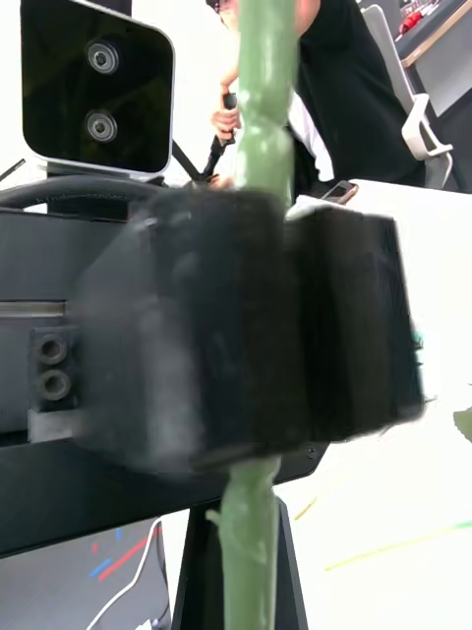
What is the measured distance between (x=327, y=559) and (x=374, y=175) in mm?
1089

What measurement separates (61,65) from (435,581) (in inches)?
17.31

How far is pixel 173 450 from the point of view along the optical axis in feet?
0.244

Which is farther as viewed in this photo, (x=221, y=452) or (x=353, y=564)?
(x=353, y=564)

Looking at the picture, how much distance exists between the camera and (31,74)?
103 millimetres

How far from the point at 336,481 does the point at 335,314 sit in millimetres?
440

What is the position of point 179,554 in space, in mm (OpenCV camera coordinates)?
(-71, 330, 531)

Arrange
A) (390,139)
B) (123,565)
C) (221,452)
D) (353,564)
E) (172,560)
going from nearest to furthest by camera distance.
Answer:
(221,452)
(353,564)
(172,560)
(390,139)
(123,565)

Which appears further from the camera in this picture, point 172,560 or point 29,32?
point 172,560

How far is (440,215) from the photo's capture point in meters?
0.665

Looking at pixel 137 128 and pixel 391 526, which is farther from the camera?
pixel 391 526

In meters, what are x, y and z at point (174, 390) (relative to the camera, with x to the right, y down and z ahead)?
(-0.011, 0.014, 0.074)

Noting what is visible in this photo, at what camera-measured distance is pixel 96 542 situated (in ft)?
6.079

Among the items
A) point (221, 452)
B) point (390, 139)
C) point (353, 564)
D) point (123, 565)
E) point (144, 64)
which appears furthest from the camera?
point (123, 565)

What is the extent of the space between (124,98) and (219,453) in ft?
0.346

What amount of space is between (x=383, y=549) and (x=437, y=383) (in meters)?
0.196

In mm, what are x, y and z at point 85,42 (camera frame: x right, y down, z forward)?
(-41, -77, 108)

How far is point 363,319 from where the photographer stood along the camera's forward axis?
0.252 feet

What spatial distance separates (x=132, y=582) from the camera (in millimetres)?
1551

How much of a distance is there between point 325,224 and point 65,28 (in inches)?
3.65

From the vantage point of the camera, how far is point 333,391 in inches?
3.04

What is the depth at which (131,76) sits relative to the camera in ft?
0.378

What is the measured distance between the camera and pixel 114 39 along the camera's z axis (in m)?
0.111
